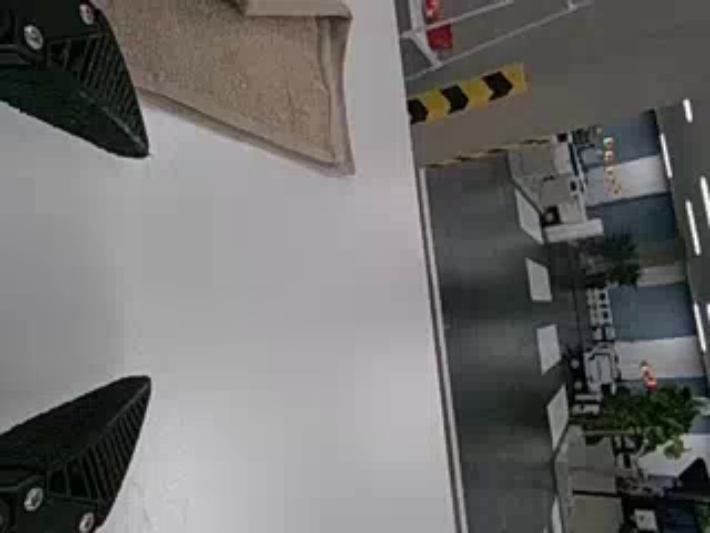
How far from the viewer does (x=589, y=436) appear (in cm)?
775.3

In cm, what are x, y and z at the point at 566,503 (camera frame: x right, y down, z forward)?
(248.5, 278.2, 574.2)

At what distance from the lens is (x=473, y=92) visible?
2.132 meters

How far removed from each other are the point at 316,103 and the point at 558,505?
648.7 cm

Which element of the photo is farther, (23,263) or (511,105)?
(511,105)

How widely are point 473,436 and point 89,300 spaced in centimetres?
342.6

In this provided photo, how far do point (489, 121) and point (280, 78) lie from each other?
7.245 ft

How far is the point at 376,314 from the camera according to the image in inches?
18.00

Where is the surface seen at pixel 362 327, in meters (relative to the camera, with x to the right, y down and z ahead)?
(0.006, 0.054, 0.430)

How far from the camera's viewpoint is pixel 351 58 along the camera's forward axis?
0.494 m

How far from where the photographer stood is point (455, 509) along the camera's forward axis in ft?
9.238

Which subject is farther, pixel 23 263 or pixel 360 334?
pixel 360 334

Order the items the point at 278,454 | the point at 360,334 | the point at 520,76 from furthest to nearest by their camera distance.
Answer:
the point at 520,76 → the point at 360,334 → the point at 278,454

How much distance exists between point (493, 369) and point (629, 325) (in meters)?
10.853

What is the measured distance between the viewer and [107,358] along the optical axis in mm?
217

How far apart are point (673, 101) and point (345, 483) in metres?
2.713

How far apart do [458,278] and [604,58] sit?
1901 millimetres

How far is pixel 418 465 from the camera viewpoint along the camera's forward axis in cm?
48.8

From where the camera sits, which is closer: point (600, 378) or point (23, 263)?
point (23, 263)

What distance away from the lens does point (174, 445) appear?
241mm

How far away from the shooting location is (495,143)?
106.21 inches

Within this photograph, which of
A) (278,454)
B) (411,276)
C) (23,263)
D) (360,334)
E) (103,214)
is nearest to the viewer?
(23,263)

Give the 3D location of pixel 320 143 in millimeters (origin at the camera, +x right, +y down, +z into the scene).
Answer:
(-29, -101, 396)
